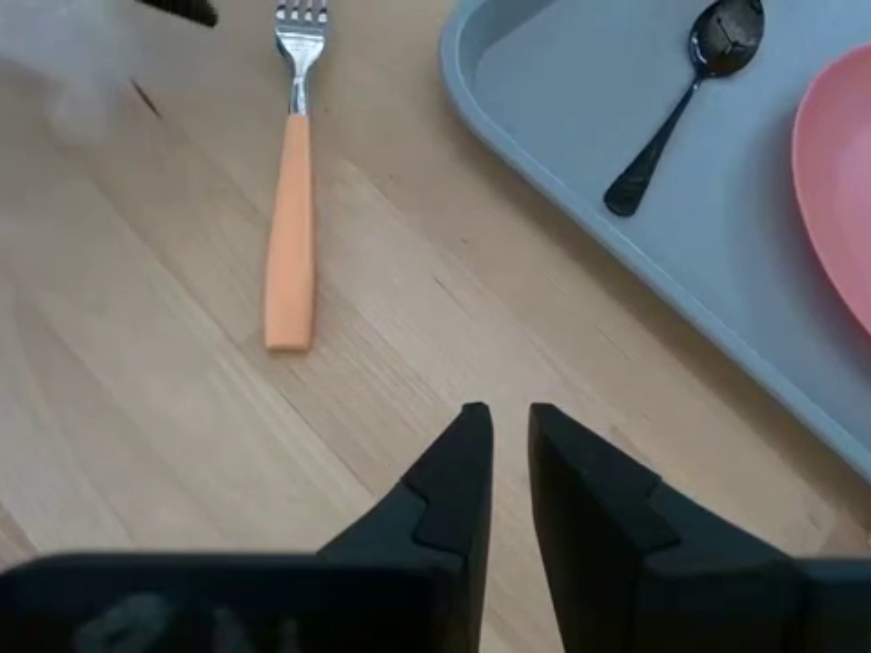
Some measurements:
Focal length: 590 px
**Explaining to a person looking back at the camera: is the dark spoon at (721, 44) on their left or right relative to the fork at (282, 289)?
(a) left
(b) right**
a

**Treating the image as a 2D array with row 0 at the bottom, is the dark spoon at (721, 44) in a higher-numbered row than the fork at (282, 289)?
(a) yes
(b) no**
a

**To widen the gap between the fork at (282, 289) and the dark spoon at (721, 44) by moving only the dark spoon at (721, 44), should it be shoved right or left in the image?
(a) left
(b) right**
b

